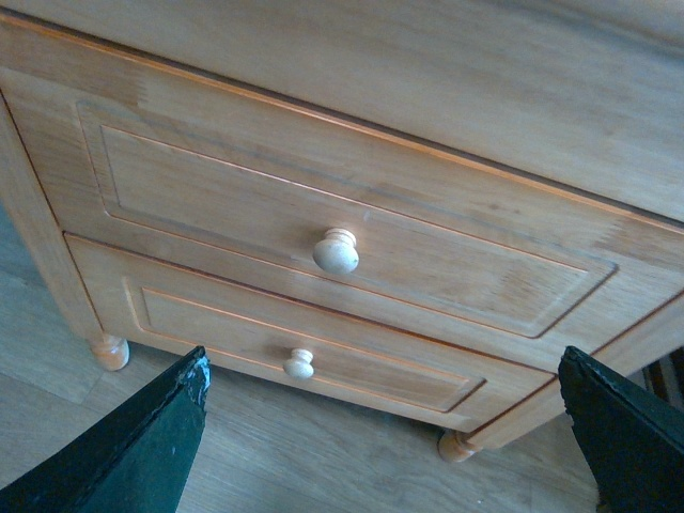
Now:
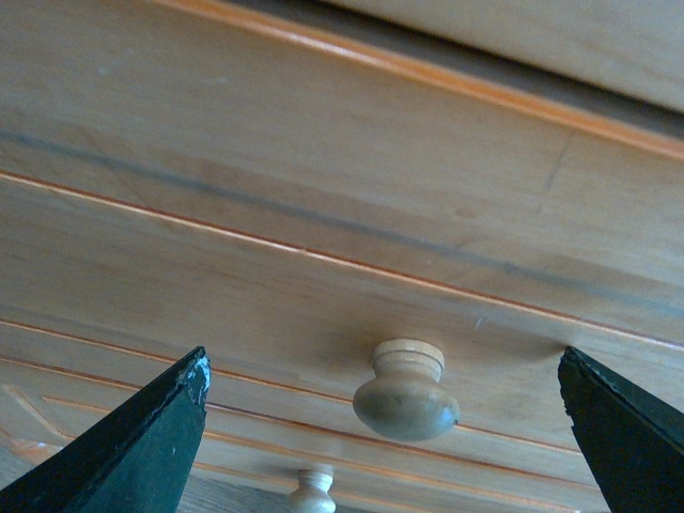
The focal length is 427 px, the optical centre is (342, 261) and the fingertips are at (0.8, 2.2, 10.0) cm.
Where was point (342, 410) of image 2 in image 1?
[314, 284]
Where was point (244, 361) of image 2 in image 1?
[263, 247]
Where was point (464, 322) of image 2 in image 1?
[359, 217]
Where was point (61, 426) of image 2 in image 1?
[143, 319]
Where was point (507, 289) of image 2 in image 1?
[372, 199]
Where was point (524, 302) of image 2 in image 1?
[380, 206]
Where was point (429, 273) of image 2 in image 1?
[341, 192]
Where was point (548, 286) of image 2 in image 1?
[387, 198]
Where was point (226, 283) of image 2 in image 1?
[260, 198]
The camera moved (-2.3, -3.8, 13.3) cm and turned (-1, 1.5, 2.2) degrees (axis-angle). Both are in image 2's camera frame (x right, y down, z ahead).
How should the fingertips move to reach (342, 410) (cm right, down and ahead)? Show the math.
Match in image 1: (314, 284)
Lens distortion: small
Without the rotation = (314, 284) rotated by (1, -1.5, -2.2) degrees = (304, 278)
Parallax in y = 278 − 410 = -132 px
Pixels from centre = 278 − 261 = 17 px
Depth = (focal length × move down − pixels from centre × move ahead) ÷ parallax = (427 × (-3.8) − 17 × 13.3) ÷ (-132) = (-1622.6 − 226.1) ÷ (-132) = -1848.7 ÷ (-132) = 14.0 cm
Right of the camera = (x − centre x) × depth ÷ focal length = (342 − 342) × 14.0 ÷ 427 = 0.0 cm
Down from the camera = (y − centre y) × depth ÷ focal length = (410 − 261) × 14.0 ÷ 427 = 4.9 cm
From the fingertips = (right, down, depth) − fingertips = (0.0, 4.9, 14.0) − (0.8, 2.2, 10.0) = (-0.8, 2.7, 4.0) cm
Between the fingers? no
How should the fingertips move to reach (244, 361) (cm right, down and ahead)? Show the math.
Match in image 1: (263, 247)
Lens distortion: small
Without the rotation = (263, 247) rotated by (1, -1.5, -2.2) degrees = (251, 243)
Parallax in y = 243 − 361 = -118 px
Pixels from centre = 243 − 261 = -18 px
Depth = (focal length × move down − pixels from centre × move ahead) ÷ parallax = (427 × (-3.8) − (-18) × 13.3) ÷ (-118) = (-1622.6 − (-239.4)) ÷ (-118) = -1383.2 ÷ (-118) = 11.7 cm
Right of the camera = (x − centre x) × depth ÷ focal length = (244 − 342) × 11.7 ÷ 427 = -2.7 cm
Down from the camera = (y − centre y) × depth ÷ focal length = (361 − 261) × 11.7 ÷ 427 = 2.7 cm
From the fingertips = (right, down, depth) − fingertips = (-2.7, 2.7, 11.7) − (0.8, 2.2, 10.0) = (-3.5, 0.5, 1.7) cm
Between the fingers? maybe
